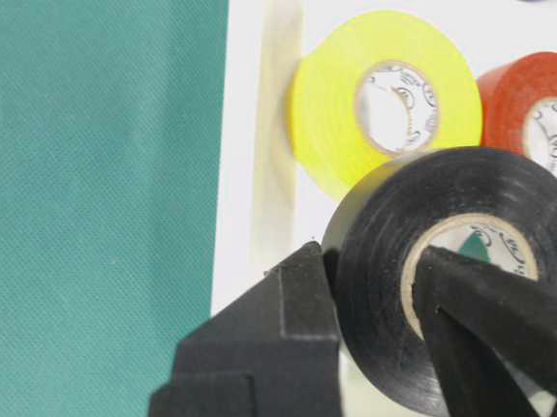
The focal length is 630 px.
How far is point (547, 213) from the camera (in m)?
0.156
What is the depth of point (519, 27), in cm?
28.5
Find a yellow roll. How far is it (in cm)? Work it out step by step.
Pixel: (384, 52)
Endpoints: (290, 130), (464, 61)
Size in the image = √((464 - 290)² + (130 - 61)²) = 187 px
True size ≈ 7.3 cm
Distance = focal length × true size / size in the image = 630 × 7.3 / 187 = 24.6 cm
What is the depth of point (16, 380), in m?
0.207
